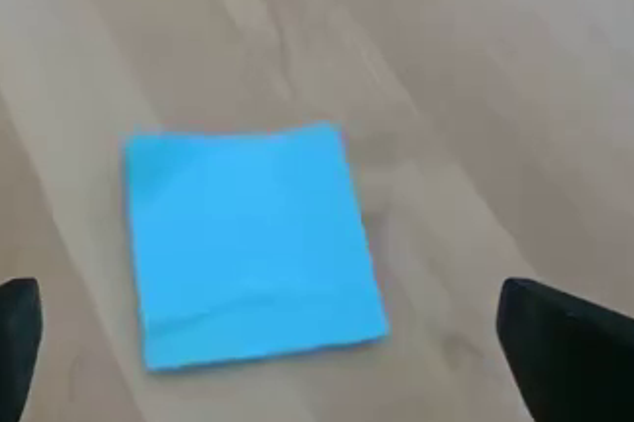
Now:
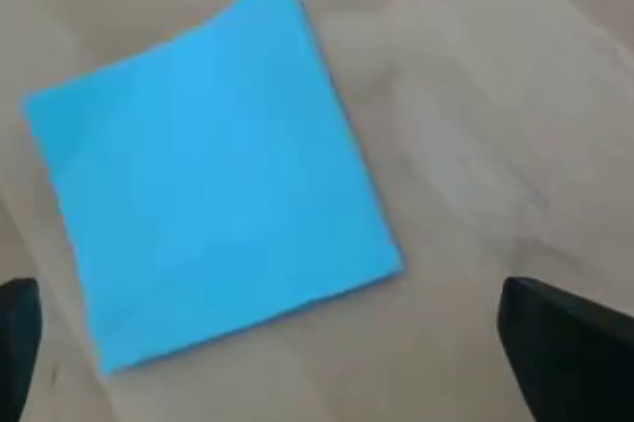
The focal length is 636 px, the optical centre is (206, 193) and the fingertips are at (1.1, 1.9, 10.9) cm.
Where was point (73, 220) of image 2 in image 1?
[138, 237]
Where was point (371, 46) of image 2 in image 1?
[375, 190]
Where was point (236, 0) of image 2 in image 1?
[297, 129]
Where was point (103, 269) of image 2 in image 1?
[160, 283]
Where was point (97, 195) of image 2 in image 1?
[165, 224]
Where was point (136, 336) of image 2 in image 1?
[181, 344]
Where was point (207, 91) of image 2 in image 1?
[269, 181]
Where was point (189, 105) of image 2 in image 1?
[254, 186]
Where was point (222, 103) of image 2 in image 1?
[280, 192]
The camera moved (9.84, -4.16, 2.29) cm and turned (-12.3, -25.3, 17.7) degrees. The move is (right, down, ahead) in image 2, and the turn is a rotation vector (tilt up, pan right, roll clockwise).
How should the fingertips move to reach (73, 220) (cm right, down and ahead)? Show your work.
Match in image 1: (138, 237)
Lens distortion: small
Corrected for the turn = (138, 237) rotated by (12.3, 25.3, -17.7) degrees = (420, 72)
Disparity in x = 420 - 73 = 347 px
Pixels from centre = 420 - 206 = 214 px
Depth = (focal length · move right - pixels from centre · move ahead) / disparity = (636 · 9.84 - 214 · 2.29) / 347 = (6258.24 - 490.06) / 347 = 5768.18 / 347 = 16.6 cm
Right of the camera = (x - centre x) · depth / focal length = (73 - 206) · 16.6 / 636 = -3.5 cm
Down from the camera = (y - centre y) · depth / focal length = (220 - 193) · 16.6 / 636 = 0.7 cm
Offset = (right, down, depth) - fingertips = (-3.5, 0.7, 16.6) - (1.1, 1.9, 10.9) = (-4.6, -1.2, 5.7) cm
Would the fingertips close on that exact spot? no
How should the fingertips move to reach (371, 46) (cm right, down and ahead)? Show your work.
Match in image 1: (375, 190)
Lens distortion: small
Corrected for the turn = (375, 190) rotated by (12.3, 25.3, -17.7) degrees = (716, -90)
Disparity in x = 716 - 371 = 345 px
Pixels from centre = 716 - 206 = 510 px
Depth = (focal length · move right - pixels from centre · move ahead) / disparity = (636 · 9.84 - 510 · 2.29) / 345 = (6258.24 - 1167.9) / 345 = 5090.34 / 345 = 14.8 cm
Right of the camera = (x - centre x) · depth / focal length = (371 - 206) · 14.8 / 636 = 3.8 cm
Down from the camera = (y - centre y) · depth / focal length = (46 - 193) · 14.8 / 636 = -3.4 cm
Offset = (right, down, depth) - fingertips = (3.8, -3.4, 14.8) - (1.1, 1.9, 10.9) = (2.7, -5.3, 3.9) cm
Would the fingertips close on that exact spot? no
